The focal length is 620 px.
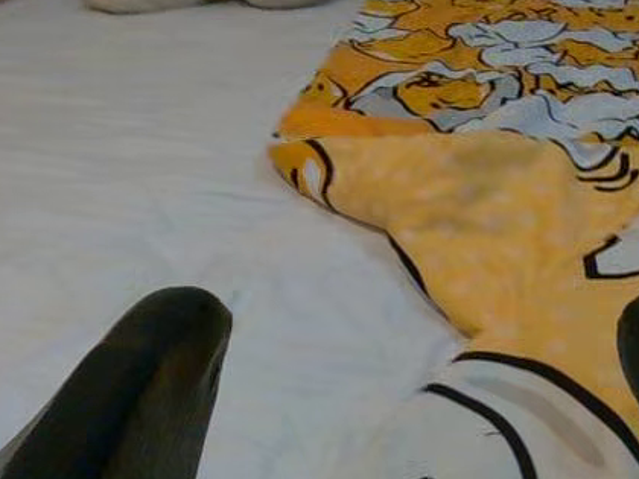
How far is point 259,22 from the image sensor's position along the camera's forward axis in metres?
0.99

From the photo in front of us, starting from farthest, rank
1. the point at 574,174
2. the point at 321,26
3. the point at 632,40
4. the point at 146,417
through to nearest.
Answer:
the point at 321,26 > the point at 632,40 > the point at 574,174 > the point at 146,417

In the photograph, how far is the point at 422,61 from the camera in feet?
2.43

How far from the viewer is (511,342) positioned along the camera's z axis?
0.28 m

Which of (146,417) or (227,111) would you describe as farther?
(227,111)

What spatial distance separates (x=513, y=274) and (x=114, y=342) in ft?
0.92

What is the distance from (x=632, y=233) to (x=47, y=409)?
0.32m

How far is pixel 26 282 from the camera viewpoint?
0.41m

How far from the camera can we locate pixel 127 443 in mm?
66

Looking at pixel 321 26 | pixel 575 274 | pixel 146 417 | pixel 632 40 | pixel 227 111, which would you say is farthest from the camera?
pixel 321 26

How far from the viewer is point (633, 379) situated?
9.7 centimetres

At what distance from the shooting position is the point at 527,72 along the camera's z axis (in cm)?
68.1

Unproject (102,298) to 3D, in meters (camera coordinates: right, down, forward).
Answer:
(-0.130, 0.036, 0.388)

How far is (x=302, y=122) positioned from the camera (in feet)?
1.93

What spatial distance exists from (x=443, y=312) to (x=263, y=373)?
0.331 ft

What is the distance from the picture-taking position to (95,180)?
0.54m

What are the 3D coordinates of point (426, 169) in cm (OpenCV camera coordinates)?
(7.3, -4.7, 41.5)

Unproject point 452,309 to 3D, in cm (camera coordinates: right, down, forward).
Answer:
(7.1, 3.8, 32.6)

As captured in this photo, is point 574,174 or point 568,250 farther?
point 574,174

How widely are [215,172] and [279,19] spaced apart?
554mm

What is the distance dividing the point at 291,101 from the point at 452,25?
34.5 cm

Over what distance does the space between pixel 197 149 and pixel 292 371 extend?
12.61 inches

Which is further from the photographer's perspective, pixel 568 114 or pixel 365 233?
pixel 568 114
